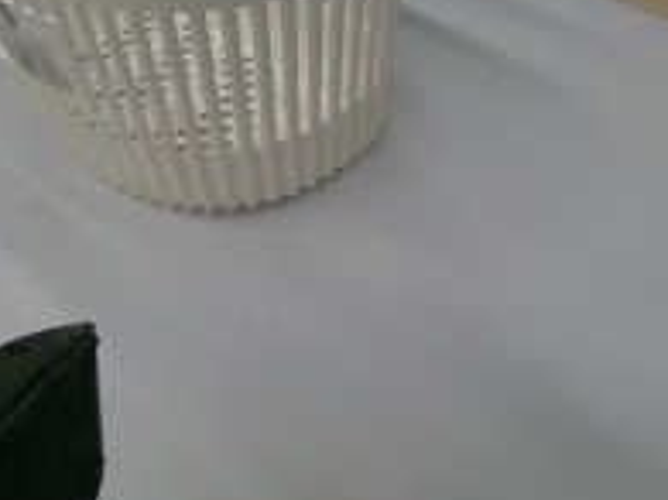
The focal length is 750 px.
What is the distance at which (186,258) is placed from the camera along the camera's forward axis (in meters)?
0.249

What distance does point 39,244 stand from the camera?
254 millimetres

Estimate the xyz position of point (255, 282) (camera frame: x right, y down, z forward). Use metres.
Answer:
(-0.026, 0.011, 0.242)

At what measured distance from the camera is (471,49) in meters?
0.317

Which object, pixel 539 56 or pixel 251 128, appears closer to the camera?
pixel 251 128

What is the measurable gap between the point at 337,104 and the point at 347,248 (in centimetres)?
4.7

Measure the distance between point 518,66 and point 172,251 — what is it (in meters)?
0.161

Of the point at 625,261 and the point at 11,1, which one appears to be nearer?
the point at 11,1

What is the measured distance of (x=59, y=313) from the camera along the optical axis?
0.236 metres

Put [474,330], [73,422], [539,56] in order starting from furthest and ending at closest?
1. [539,56]
2. [474,330]
3. [73,422]

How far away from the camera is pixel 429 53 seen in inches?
12.46

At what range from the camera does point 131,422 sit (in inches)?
8.29

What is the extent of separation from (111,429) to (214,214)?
0.085 m

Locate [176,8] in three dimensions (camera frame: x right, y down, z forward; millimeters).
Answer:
(-40, -62, 195)

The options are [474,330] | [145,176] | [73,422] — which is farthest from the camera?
[145,176]

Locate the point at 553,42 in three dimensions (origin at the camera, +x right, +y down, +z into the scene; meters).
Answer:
(0.092, -0.086, 0.319)

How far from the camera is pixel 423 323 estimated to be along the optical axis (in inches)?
9.07

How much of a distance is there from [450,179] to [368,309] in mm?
64

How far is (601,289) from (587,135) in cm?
7.3

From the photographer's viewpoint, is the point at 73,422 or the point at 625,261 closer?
the point at 73,422

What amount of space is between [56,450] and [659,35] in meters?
0.315

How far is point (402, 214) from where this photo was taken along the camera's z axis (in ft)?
0.852

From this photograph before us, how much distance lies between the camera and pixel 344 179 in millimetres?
271
